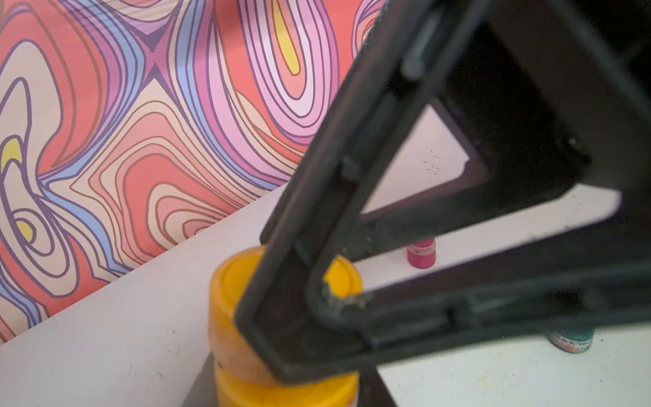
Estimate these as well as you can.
Q1. If I drew a straight line from the surface at 21,320 to the surface at 277,129, how long would it be? A rough figure will do. Answer in a sentence.
A1. It's about 19in.

Q2. Of the surface at 97,189 and the surface at 277,129, which one is farther from the camera? Answer in a sentence.
A2. The surface at 277,129 is further.

Q3. Distance of the surface at 48,402 from the lens? A rough figure will do. Tell me briefly.
A3. Roughly 15in from the viewpoint.

